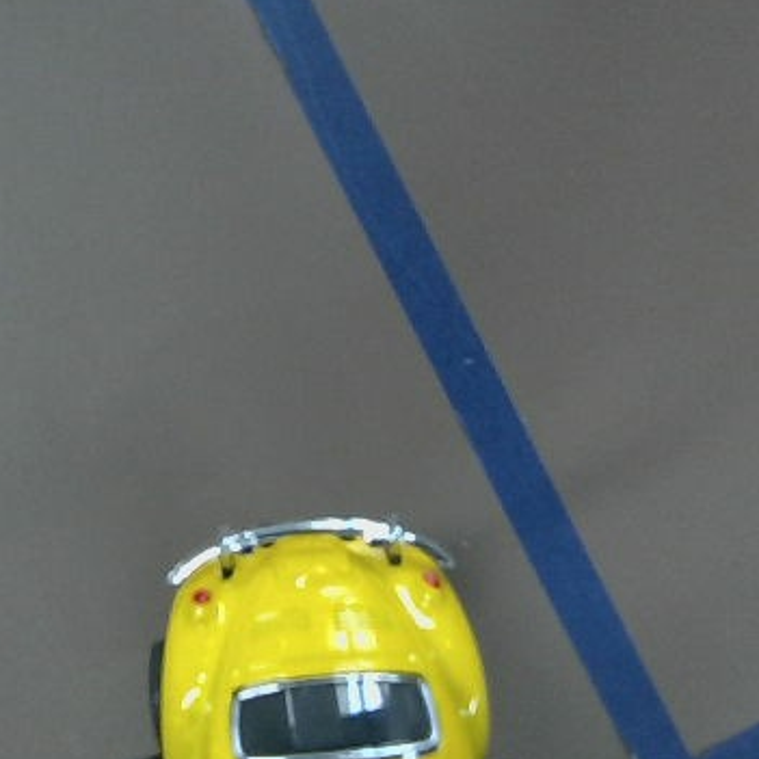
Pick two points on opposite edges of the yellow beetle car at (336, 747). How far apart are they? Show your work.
True size ≈ 4.5 cm
Endpoints: (164, 751), (486, 745)
Size in pixels = √((486 - 164)² + (751 - 745)²) = 322 px
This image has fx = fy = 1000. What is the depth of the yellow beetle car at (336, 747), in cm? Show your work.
Distance = focal length × true size / size in pixels = 1000 × 4.5 / 322 = 14.0 cm
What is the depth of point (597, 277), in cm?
18.2
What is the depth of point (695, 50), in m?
0.181
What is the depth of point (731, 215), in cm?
18.3
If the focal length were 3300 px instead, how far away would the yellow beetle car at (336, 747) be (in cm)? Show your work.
Distance = focal length × true size / size in pixels = 3300 × 4.5 / 322 = 46.1 cm
